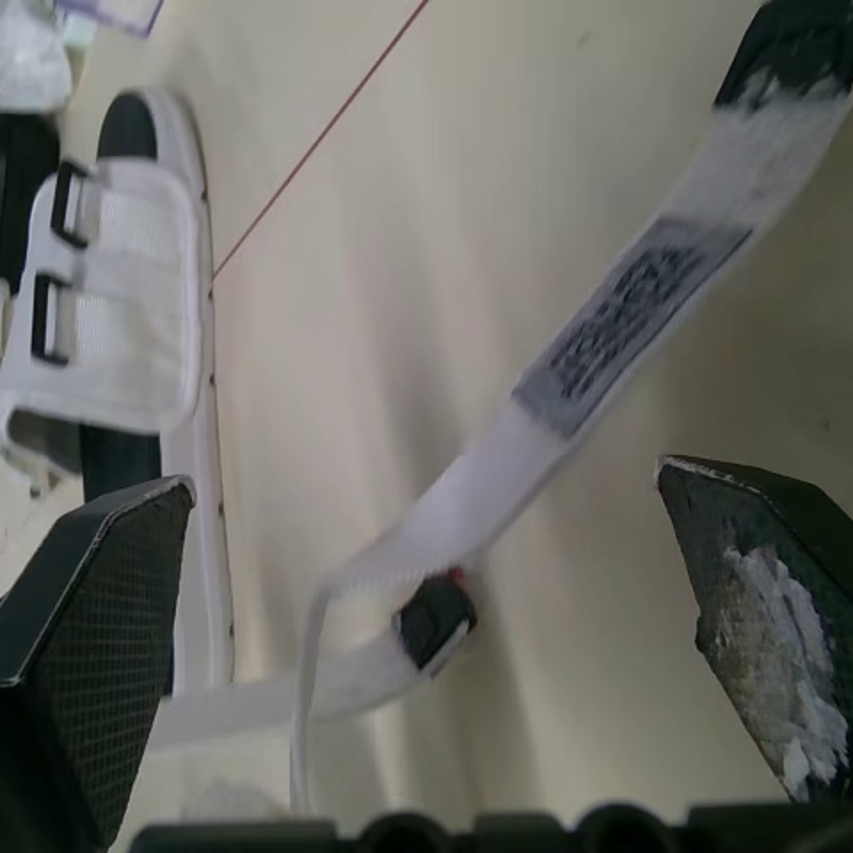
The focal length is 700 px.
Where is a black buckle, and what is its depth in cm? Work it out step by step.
Pixel: (436, 621)
Edges: (407, 654), (463, 588)
Apparent span = √((463 - 407)² + (654 - 588)²) = 87 px
True span ≈ 1.9 cm
Distance = focal length × true span / apparent span = 700 × 1.9 / 87 = 15.3 cm
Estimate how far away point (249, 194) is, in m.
0.25
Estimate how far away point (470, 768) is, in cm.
14.4
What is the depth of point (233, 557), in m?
0.24
